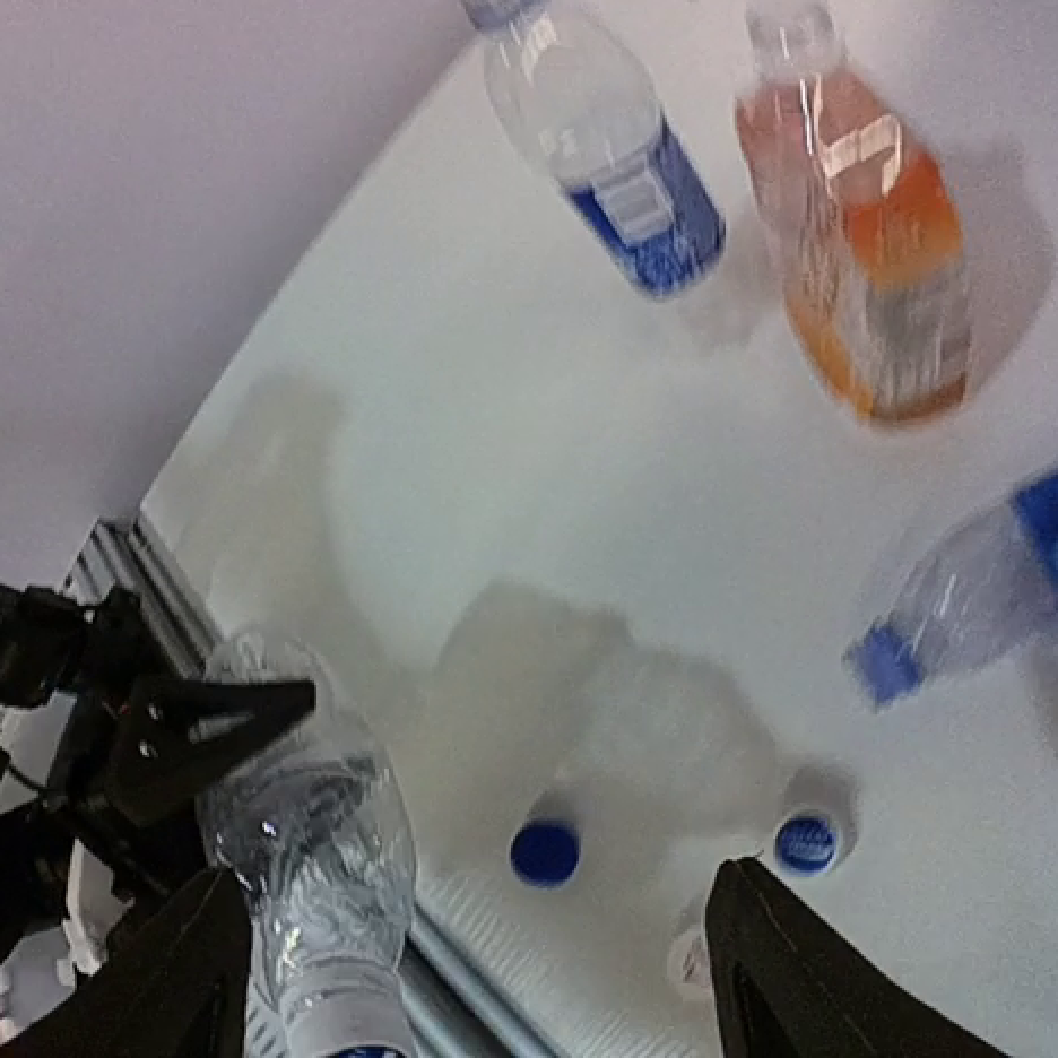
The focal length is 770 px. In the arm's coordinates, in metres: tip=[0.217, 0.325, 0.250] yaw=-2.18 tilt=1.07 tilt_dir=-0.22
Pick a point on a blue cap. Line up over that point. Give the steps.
Blue cap: pixel (548, 844)
Where the gripper would land: (825, 878)
Error right in the picture ≈ -0.123 m
Error up in the picture ≈ 0.031 m
Picture right, in the arm's axes = (cos(yaw), sin(yaw)) = (cos(-2.18), sin(-2.18)) = (-0.572, -0.820)
Picture up, in the arm's axes = (-sin(yaw), cos(yaw)) = (0.820, -0.572)
Move = error right · picture right + error up · picture up = -0.123 · (-0.572, -0.820) + 0.031 · (0.820, -0.572) = (0.096, 0.083) m
New position = tip + move = (0.217, 0.325) + (0.096, 0.083) = (0.313, 0.408) m
Distance to move = √(0.096² + 0.083²) = 0.127 m
Lined up already (within 0.02 m)? 0.127 ≥ 0.02, so no
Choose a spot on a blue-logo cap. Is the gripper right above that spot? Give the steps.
Blue-logo cap: pixel (810, 842)
Where the gripper would land: (825, 878)
Error right in the picture ≈ -0.001 m
Error up in the picture ≈ 0.016 m
Picture right, in the arm's axes = (cos(yaw), sin(yaw)) = (cos(-2.18), sin(-2.18)) = (-0.572, -0.820)
Picture up, in the arm's axes = (-sin(yaw), cos(yaw)) = (0.820, -0.572)
Move = error right · picture right + error up · picture up = -0.001 · (-0.572, -0.820) + 0.016 · (0.820, -0.572) = (0.014, -0.008) m
New position = tip + move = (0.217, 0.325) + (0.014, -0.008) = (0.231, 0.317) m
Distance to move = √(0.014² + (-0.008)²) = 0.016 m
Lined up (within 0.02 m)? 0.016 < 0.02, so yes
